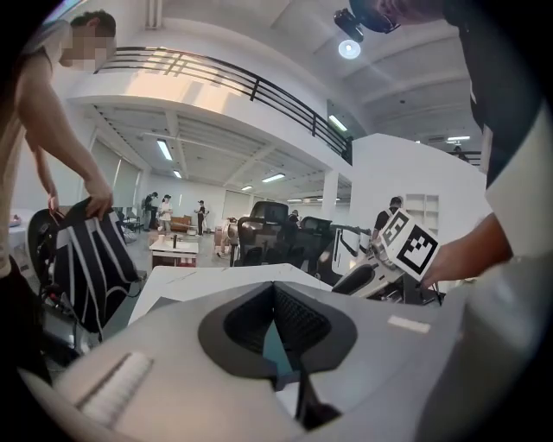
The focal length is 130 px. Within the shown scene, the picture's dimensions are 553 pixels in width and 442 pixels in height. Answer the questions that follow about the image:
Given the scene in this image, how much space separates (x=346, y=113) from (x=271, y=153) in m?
3.292

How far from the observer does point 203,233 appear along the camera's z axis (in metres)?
5.360

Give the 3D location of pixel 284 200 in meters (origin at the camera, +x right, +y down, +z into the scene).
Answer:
(0.430, -0.794, 5.533)

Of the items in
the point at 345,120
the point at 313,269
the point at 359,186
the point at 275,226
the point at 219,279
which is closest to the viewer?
the point at 219,279

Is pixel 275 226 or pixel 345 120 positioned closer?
pixel 275 226

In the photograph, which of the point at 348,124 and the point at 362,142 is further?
the point at 348,124

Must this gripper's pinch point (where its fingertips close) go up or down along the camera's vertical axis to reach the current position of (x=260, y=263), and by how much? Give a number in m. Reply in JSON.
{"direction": "down", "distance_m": 0.363}

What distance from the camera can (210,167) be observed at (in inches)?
170.39

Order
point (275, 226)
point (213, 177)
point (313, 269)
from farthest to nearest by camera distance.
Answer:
point (213, 177)
point (313, 269)
point (275, 226)

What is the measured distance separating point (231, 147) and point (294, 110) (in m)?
1.716

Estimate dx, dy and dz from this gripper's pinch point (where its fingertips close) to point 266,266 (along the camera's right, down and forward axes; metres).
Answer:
(-0.054, 0.215, 0.605)

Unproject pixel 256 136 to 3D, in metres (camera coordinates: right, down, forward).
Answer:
(-0.372, -1.671, 2.375)

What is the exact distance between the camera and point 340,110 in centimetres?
339.2

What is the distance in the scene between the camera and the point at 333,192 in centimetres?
287.2

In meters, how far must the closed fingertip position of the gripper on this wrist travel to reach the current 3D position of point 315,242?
1.384

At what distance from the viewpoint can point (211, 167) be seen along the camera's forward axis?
4.363 m

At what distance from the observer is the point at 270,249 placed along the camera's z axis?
116.9 centimetres

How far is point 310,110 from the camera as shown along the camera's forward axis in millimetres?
2508

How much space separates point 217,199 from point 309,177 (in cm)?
406.1

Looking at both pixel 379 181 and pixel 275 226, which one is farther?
pixel 379 181

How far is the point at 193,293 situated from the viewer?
36.2cm

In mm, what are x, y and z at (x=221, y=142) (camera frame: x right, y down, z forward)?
(-1234, -1805, 2667)

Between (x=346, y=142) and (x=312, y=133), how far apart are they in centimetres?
157.1

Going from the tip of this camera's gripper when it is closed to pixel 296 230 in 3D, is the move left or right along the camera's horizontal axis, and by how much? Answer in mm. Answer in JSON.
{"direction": "right", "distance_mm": 192}

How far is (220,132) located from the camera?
7.482 ft

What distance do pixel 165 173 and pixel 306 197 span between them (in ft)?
19.586

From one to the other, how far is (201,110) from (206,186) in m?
4.410
